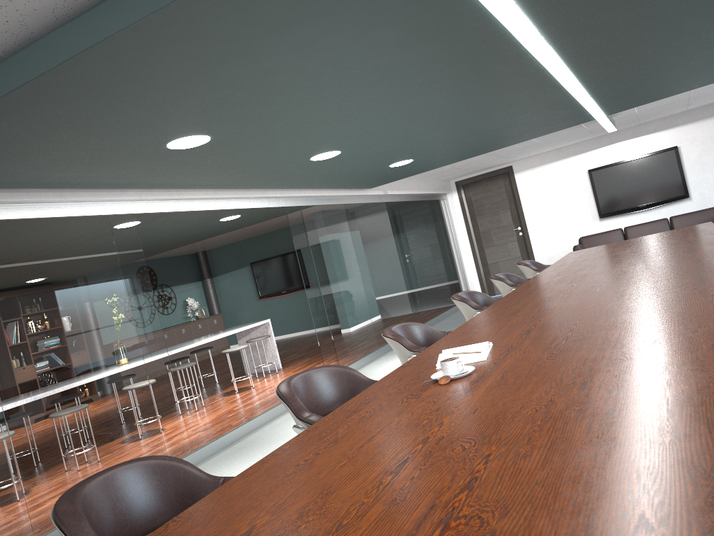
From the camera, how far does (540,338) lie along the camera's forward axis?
2287 mm

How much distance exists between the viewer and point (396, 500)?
3.63ft

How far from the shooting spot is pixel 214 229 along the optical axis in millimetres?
8208

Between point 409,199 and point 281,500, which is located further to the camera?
point 409,199

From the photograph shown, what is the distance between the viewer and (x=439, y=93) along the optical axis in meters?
3.79

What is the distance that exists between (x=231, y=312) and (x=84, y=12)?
11785mm

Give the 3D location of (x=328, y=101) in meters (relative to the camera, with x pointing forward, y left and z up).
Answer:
(3.37, 0.15, 0.91)

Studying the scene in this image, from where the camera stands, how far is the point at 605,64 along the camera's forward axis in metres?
4.12

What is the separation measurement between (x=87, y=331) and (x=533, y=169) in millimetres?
8205

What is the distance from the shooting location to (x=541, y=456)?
1.14m

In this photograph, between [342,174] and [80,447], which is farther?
[342,174]

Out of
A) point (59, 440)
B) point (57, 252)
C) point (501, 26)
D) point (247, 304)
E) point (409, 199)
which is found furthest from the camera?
point (247, 304)

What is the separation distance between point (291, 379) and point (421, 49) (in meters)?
1.62

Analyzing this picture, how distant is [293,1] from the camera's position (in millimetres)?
2060

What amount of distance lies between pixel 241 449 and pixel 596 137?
25.5ft

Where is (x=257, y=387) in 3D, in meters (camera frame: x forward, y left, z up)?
(7.33, 1.18, -1.42)

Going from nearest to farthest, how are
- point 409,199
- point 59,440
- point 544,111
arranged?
point 59,440
point 544,111
point 409,199

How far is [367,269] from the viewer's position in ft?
25.0

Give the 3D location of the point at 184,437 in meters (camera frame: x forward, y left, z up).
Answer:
(4.48, 1.25, -1.22)

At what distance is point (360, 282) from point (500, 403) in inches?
229

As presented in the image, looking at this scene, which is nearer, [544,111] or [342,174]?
[544,111]

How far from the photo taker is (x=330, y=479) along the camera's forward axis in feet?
4.28

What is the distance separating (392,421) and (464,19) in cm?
180
